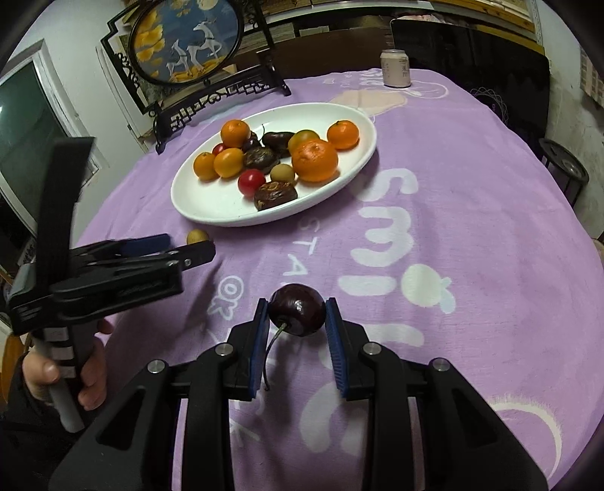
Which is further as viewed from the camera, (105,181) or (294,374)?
(105,181)

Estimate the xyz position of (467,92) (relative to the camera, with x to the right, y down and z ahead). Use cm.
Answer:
(36.1, -33.2, 31.5)

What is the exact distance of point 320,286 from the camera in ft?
0.536

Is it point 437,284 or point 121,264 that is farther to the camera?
point 437,284

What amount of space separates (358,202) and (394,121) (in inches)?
7.05

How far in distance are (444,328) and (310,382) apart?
0.294 feet

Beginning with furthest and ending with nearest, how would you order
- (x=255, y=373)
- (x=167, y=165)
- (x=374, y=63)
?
(x=374, y=63) → (x=167, y=165) → (x=255, y=373)

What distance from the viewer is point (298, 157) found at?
207mm

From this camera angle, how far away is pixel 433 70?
74.0 centimetres

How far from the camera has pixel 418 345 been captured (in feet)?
0.385

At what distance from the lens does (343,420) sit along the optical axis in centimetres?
10.3

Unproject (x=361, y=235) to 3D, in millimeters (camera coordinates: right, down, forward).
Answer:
(49, -9, 182)

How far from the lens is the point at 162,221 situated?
27.3 centimetres

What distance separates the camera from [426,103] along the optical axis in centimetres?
30.2

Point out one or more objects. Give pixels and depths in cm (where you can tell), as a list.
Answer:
- small tan longan [197,237]
- dark cherry [297,310]: 11.2 cm
- pale can [395,69]: 35.5 cm
- white oval plate [211,212]

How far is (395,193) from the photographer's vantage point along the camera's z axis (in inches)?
7.72

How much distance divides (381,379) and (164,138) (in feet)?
2.353

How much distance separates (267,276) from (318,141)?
133 mm
